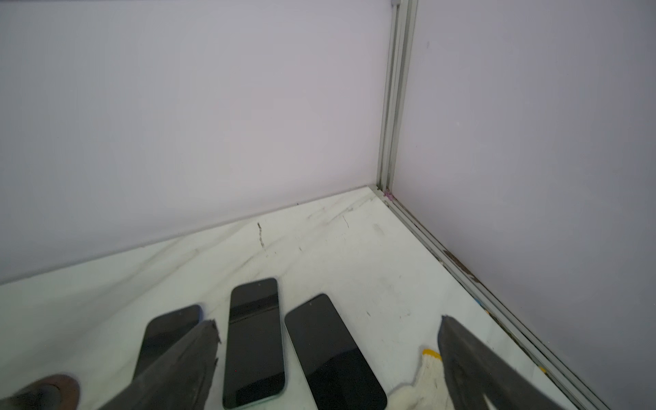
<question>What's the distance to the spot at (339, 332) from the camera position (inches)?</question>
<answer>Around 11.8 inches.</answer>
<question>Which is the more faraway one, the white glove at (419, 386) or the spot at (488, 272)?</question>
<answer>The spot at (488, 272).</answer>
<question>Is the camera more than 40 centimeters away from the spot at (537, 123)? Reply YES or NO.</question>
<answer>NO.</answer>
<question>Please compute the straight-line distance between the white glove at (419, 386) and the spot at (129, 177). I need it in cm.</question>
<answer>Around 52.9 centimeters.</answer>
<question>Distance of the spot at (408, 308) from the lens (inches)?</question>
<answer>Around 13.0 inches.</answer>
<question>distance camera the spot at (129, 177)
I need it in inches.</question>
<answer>Around 16.1 inches.</answer>
